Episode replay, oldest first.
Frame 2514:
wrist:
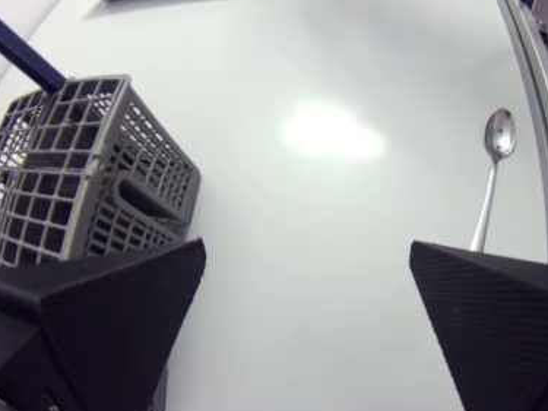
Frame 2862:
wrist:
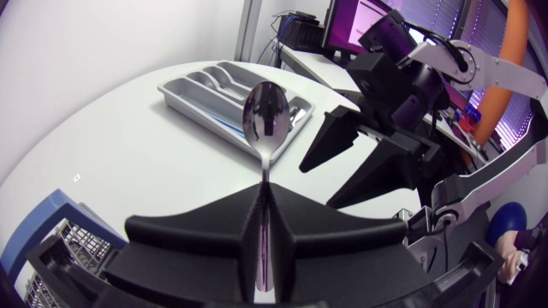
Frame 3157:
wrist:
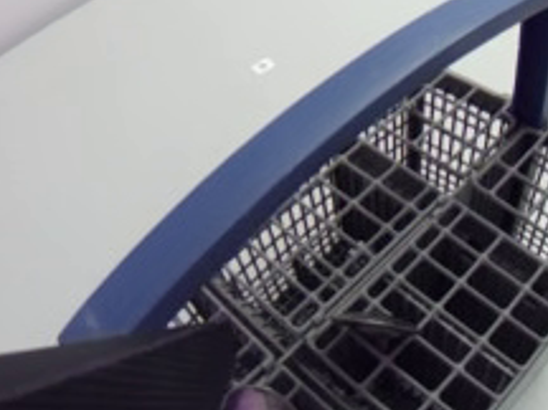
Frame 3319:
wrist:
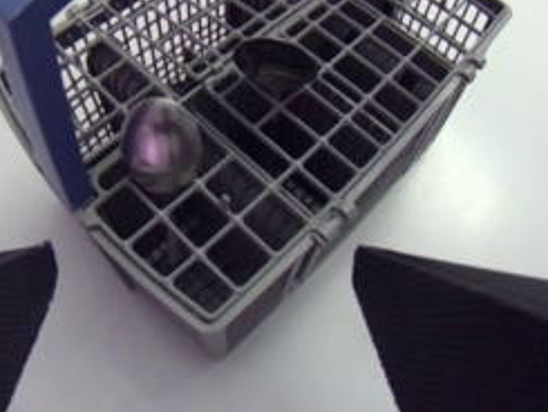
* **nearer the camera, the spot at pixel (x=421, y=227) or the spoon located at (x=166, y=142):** spoon located at (x=166, y=142)
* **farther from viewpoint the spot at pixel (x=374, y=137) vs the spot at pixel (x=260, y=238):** spot at pixel (x=374, y=137)
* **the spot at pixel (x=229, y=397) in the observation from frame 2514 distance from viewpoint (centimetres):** 20.8
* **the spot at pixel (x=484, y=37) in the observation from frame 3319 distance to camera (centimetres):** 21.9
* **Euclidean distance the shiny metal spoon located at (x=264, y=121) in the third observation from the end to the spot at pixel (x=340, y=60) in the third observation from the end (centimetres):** 128.6
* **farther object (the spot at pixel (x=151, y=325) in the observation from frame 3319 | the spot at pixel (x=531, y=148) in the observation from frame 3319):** spot at pixel (x=531, y=148) in the observation from frame 3319
